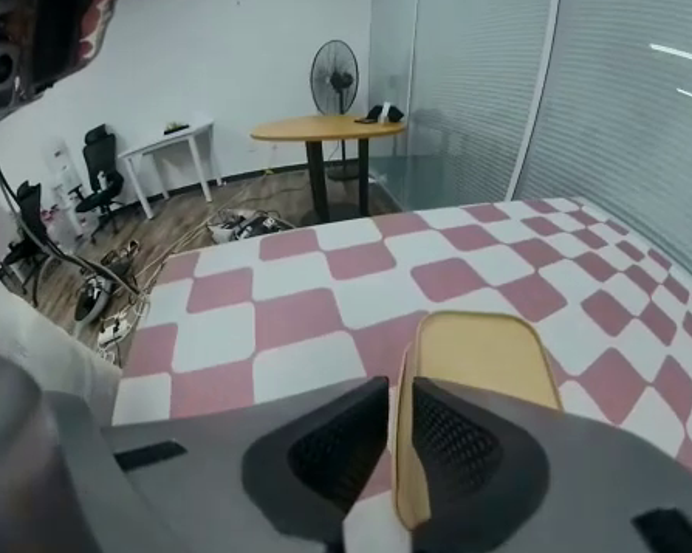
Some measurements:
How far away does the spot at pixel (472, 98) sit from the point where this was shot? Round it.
About 77 cm.
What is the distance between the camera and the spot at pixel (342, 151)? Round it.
About 265 cm.
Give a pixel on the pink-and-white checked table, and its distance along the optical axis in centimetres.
(296, 293), 26 cm
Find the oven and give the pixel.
Not found.
